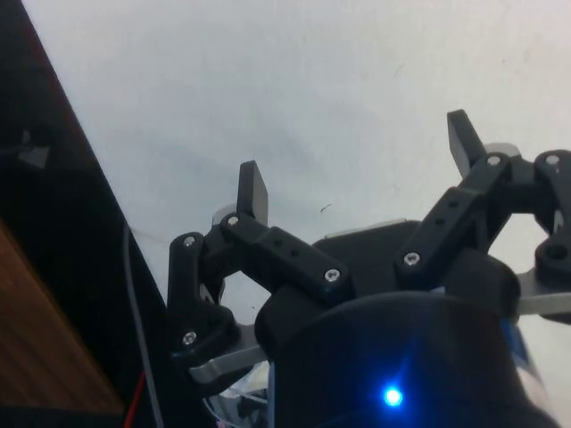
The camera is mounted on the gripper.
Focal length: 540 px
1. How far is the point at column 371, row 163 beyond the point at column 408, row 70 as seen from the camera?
0.072 m
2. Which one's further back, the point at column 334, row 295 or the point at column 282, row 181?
the point at column 282, row 181
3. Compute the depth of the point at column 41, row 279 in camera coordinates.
0.805 m
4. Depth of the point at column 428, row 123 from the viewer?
0.487 m
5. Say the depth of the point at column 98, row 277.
0.952 m
